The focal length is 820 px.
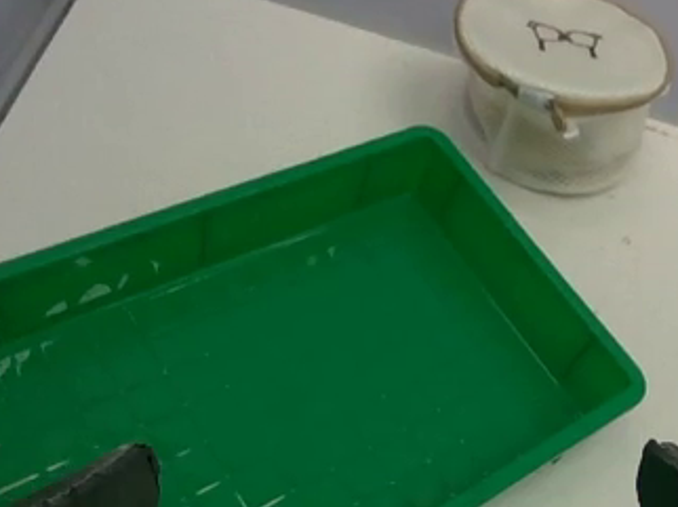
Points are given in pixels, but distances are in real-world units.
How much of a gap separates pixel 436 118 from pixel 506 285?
185 mm

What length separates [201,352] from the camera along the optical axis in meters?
0.517

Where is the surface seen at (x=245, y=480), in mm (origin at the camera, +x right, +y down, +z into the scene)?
(-53, 130, 472)

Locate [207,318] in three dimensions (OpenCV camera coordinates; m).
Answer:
(-0.081, 0.042, 0.531)

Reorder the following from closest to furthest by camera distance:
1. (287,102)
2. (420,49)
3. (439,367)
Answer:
(439,367)
(287,102)
(420,49)

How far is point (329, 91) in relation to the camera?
0.680m

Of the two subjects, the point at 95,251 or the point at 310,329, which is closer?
the point at 95,251

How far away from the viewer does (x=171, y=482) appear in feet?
1.527

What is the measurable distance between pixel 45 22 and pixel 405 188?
12.10 inches

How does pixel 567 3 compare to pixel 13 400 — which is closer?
pixel 13 400

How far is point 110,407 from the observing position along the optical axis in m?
0.486

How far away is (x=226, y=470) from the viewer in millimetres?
474

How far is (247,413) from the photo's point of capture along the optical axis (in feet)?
1.631

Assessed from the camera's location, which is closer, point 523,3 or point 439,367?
point 439,367

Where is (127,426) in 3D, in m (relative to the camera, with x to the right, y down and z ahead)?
(-0.119, 0.099, 0.482)

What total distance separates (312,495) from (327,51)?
388 mm

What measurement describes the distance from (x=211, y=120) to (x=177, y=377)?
218 millimetres

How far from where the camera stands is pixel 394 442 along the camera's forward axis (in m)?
0.500

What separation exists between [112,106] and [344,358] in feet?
0.844

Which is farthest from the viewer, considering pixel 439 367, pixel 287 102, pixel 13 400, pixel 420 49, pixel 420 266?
pixel 420 49

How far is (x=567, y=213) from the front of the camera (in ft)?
2.124

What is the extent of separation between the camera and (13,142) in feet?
1.946

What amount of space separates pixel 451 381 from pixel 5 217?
0.303 meters
